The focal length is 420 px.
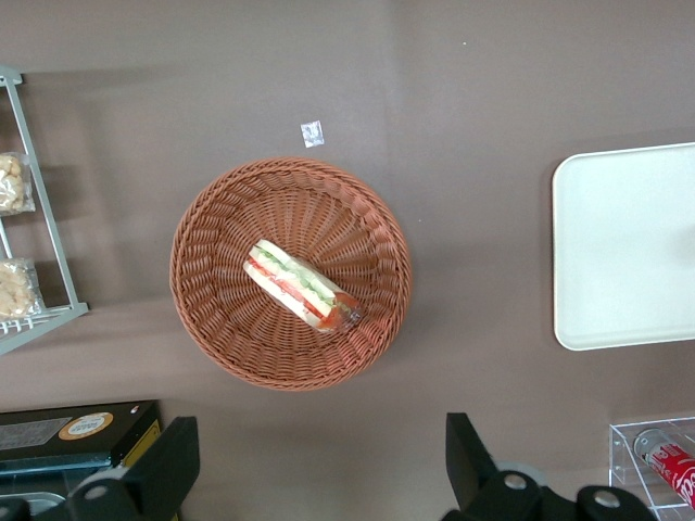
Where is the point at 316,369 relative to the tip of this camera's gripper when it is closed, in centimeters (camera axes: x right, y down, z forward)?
(-3.3, 8.3, 39.0)

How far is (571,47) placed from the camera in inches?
20.13

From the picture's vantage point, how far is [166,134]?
1.761 feet

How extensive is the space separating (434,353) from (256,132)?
38.1 centimetres

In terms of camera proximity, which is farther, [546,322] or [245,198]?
[546,322]

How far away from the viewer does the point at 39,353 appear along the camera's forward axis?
599 millimetres

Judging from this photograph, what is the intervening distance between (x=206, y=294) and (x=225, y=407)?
0.18 m

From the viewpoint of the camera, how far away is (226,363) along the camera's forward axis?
1.759 ft

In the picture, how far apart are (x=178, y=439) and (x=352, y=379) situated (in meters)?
0.49

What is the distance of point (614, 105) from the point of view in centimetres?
52.3

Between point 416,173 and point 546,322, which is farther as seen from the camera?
point 546,322

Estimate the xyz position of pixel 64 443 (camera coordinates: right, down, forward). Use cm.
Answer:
(-34.8, 21.5, 50.9)

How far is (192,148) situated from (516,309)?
48.2cm

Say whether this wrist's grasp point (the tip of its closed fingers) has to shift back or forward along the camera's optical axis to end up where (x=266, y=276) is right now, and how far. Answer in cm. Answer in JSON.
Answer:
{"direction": "forward", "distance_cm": 34.4}

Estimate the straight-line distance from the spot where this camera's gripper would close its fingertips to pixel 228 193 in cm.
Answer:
39.6

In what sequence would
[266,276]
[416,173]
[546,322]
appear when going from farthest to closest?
[546,322] > [416,173] > [266,276]

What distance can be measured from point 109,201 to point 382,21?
16.51 inches

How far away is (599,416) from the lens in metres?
0.61

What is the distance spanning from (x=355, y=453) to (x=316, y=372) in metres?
0.17

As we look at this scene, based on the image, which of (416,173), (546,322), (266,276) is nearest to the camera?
(266,276)

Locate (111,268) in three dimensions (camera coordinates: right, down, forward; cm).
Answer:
(-32.8, 0.2, 57.3)

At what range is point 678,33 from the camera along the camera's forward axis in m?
0.51

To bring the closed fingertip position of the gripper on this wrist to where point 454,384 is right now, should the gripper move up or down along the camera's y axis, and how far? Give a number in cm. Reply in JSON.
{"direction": "down", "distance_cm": 11.6}

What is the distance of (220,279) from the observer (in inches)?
22.06

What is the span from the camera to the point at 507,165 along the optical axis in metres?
0.54

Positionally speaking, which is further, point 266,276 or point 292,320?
point 292,320

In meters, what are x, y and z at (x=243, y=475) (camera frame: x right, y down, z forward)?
(-0.162, 0.316, 0.634)
